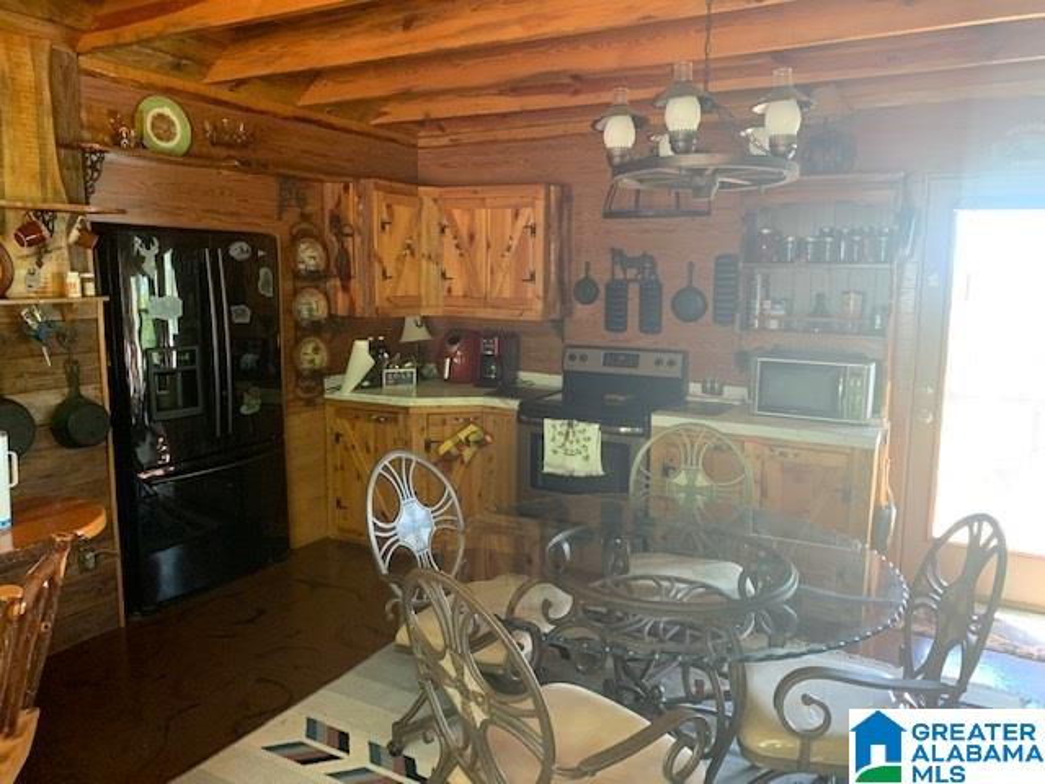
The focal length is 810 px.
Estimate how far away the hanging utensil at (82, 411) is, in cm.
324.2
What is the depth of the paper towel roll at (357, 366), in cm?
461.7
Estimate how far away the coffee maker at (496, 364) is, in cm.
495.3
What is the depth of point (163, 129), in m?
3.63
